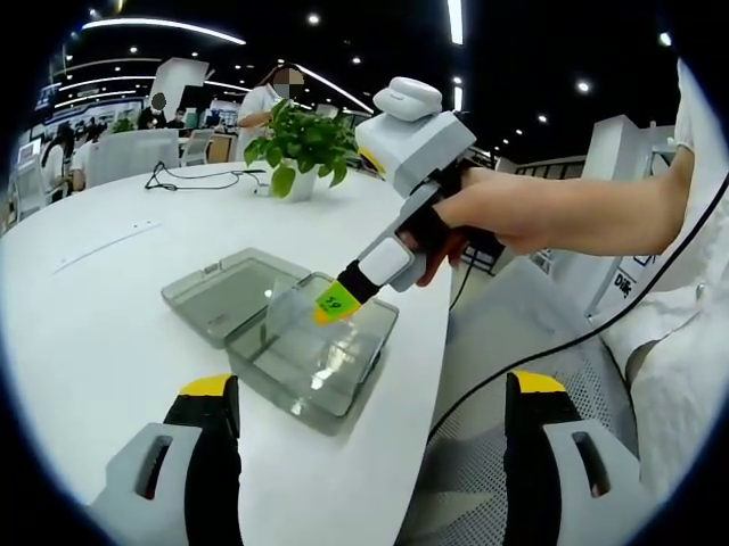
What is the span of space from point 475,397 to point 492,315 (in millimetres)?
127

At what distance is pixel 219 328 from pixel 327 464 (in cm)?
15.3

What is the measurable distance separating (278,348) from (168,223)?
387 mm

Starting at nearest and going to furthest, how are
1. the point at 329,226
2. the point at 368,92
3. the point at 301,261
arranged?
the point at 301,261 → the point at 329,226 → the point at 368,92

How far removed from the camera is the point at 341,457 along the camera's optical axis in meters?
0.148

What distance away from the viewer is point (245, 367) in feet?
0.514

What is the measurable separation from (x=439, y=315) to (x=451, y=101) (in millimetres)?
5282

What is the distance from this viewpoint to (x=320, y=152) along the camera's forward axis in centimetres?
60.0

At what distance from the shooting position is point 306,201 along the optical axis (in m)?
0.707

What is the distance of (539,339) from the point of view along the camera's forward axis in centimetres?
19.7

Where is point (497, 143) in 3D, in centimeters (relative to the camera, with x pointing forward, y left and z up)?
(464.5, -309.4, 312.2)

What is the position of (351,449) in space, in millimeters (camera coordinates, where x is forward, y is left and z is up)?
(156, 15, -146)

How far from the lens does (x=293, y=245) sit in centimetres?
43.4

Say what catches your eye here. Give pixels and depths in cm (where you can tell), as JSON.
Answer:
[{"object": "box", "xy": [291, 394], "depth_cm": 14.8}, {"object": "divider", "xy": [291, 319]}]

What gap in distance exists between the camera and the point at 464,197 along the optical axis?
0.435 feet

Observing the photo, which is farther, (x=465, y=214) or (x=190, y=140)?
(x=190, y=140)

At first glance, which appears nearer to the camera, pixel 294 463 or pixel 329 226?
pixel 294 463

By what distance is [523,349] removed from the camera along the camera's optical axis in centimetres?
20.5
